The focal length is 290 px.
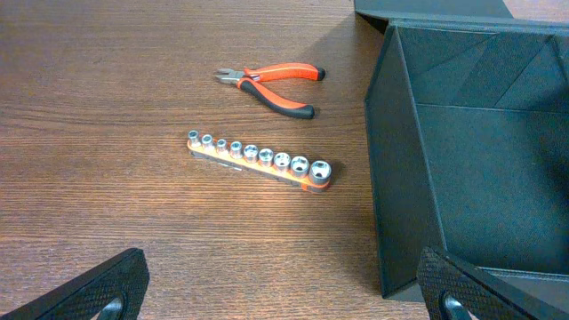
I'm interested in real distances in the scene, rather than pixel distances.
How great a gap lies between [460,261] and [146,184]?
0.732 feet

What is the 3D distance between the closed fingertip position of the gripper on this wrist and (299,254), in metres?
0.113

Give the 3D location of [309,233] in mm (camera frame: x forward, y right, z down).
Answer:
(212, 18, 53)

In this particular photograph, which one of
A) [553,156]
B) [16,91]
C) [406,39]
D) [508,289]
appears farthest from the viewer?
[16,91]

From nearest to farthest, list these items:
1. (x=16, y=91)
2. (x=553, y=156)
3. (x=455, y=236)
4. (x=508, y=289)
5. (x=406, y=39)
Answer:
1. (x=508, y=289)
2. (x=455, y=236)
3. (x=406, y=39)
4. (x=553, y=156)
5. (x=16, y=91)

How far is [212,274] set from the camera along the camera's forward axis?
0.195 meters

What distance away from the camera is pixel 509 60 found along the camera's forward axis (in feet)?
0.775

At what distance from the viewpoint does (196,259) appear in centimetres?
20.1

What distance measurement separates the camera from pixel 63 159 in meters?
0.245

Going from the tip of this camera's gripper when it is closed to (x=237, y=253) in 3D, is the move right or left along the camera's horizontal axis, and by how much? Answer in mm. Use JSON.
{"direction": "left", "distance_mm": 32}

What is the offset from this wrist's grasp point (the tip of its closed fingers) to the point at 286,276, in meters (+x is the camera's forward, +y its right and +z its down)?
(0.100, 0.002, 0.045)

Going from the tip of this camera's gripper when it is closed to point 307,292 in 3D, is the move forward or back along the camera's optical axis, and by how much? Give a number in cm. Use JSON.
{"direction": "forward", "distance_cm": 9.4}

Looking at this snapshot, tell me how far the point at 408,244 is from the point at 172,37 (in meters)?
0.334

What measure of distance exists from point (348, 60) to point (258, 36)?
11.2 cm

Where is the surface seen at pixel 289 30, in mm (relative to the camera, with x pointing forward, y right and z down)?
(353, 5, -160)

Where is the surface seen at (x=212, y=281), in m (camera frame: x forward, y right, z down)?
(0.193, -0.049, 0.081)

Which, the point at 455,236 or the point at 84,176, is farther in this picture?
the point at 84,176

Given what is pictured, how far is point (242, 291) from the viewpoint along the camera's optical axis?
19.0 cm

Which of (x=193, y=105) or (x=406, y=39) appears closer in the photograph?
(x=406, y=39)

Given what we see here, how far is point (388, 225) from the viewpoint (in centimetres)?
19.5

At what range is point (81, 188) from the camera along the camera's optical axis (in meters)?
0.231

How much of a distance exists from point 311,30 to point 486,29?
19.2 cm

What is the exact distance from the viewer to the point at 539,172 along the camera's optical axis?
0.791ft

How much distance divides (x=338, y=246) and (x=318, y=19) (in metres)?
0.291

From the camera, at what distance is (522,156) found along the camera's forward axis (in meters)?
0.250

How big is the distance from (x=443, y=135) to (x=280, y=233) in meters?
0.173

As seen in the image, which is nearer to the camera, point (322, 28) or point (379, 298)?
point (379, 298)
